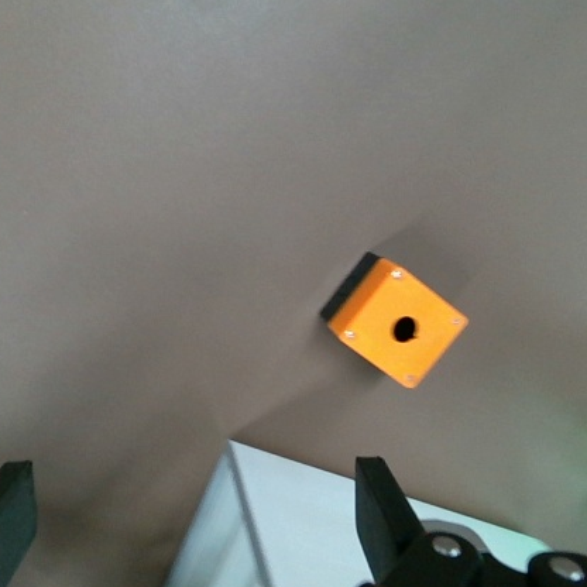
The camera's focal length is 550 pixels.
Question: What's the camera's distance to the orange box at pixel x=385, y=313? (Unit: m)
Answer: 0.421 metres

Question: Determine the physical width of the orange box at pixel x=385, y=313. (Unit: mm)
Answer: 96 millimetres

